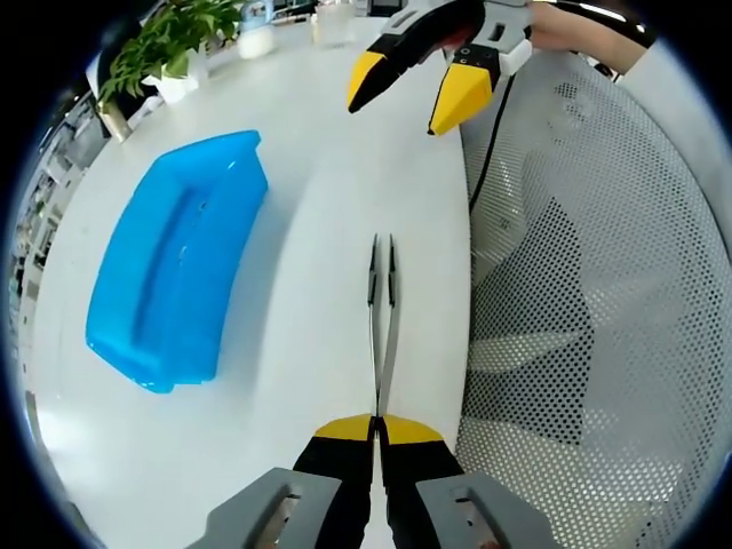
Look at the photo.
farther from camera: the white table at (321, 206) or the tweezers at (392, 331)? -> white table
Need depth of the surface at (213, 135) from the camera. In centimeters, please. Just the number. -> 19.5
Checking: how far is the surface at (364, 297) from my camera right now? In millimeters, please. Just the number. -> 145
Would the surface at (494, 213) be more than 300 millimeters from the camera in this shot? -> No
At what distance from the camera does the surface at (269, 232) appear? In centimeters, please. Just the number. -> 15.5
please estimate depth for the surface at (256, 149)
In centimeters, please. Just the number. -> 18.3
